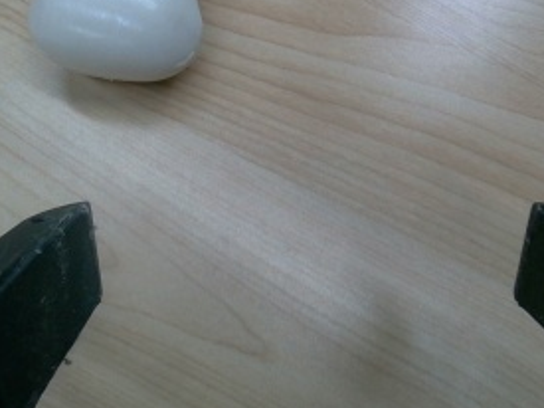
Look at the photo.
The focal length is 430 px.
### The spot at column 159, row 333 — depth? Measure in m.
roughly 0.114 meters

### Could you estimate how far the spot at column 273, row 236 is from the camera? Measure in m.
roughly 0.128 meters

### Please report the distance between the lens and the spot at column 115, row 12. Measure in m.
roughly 0.118 meters

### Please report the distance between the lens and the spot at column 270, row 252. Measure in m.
roughly 0.126 meters

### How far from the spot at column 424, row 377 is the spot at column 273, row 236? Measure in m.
roughly 0.056 meters

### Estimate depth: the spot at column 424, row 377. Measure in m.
roughly 0.117 meters

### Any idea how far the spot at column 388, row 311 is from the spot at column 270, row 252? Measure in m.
roughly 0.038 meters

